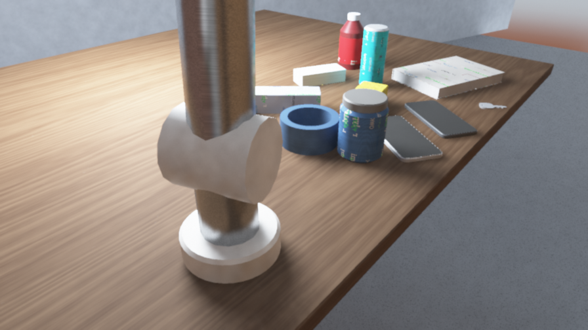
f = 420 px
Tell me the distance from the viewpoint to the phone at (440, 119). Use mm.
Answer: 794 mm.
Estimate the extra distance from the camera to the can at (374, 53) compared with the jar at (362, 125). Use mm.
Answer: 274 mm.
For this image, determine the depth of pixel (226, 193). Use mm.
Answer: 402 mm.
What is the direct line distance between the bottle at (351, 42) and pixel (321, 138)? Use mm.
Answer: 443 mm.
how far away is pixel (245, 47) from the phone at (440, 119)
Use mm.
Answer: 540 mm.
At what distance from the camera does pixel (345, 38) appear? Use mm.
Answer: 1025 mm.
